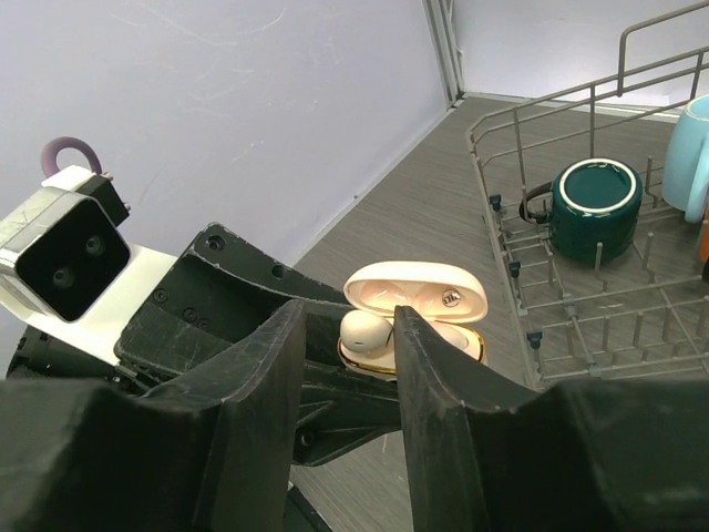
Counting only the direction the gripper points, the beige case located at (447,294) is ahead of the jaw tips by 0.7 cm.
The lateral shift required before the jaws line up with the beige case located at (447,294) is 3.4 cm to the right.
